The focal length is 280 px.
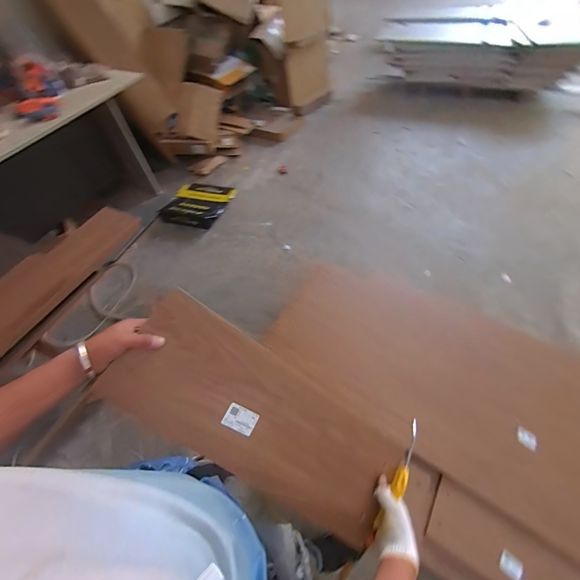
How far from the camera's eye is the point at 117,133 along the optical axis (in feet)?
5.416

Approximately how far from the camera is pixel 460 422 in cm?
122.1

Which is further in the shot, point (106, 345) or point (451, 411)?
point (451, 411)

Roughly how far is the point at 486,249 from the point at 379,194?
32.47 inches

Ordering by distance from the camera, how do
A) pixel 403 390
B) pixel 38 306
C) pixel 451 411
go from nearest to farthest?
pixel 38 306 < pixel 451 411 < pixel 403 390

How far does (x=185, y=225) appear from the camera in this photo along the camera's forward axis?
203.3cm

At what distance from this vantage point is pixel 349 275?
1770mm

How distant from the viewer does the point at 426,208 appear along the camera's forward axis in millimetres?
1971

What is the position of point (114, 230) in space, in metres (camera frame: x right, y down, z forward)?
(-0.693, -0.236, 1.096)

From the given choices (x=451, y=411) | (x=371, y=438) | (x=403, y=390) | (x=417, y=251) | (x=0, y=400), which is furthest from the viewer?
(x=417, y=251)

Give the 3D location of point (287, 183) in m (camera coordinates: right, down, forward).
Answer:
(-0.017, -0.856, 2.227)

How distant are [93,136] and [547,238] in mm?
2620

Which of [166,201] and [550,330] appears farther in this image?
[166,201]

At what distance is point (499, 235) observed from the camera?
1.690 metres

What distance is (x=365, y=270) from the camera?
69.50 inches

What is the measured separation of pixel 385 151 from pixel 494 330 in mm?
1716

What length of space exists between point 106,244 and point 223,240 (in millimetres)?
950

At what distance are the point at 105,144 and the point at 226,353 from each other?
1.771 meters

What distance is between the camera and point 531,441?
104.6cm

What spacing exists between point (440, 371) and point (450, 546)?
696mm

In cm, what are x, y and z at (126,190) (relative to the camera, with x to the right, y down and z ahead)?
(-117.6, -71.3, 200.2)

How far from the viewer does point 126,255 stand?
1.886 meters
